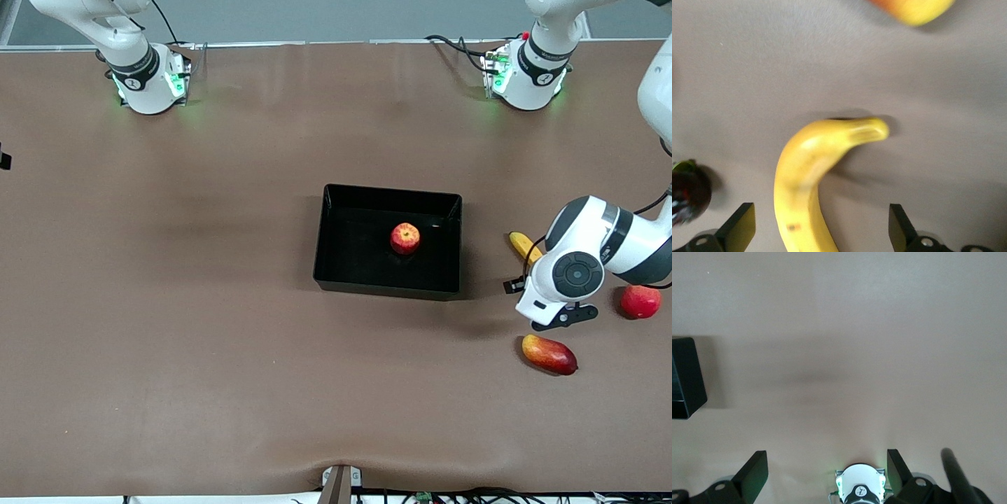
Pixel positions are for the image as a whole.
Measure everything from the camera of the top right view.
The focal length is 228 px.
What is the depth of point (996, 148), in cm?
15.4
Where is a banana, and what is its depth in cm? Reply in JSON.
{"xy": [805, 181], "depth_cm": 17.0}
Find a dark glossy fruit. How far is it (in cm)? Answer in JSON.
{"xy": [676, 194], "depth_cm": 21.6}
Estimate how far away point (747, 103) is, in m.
0.202
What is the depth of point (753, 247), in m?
0.271
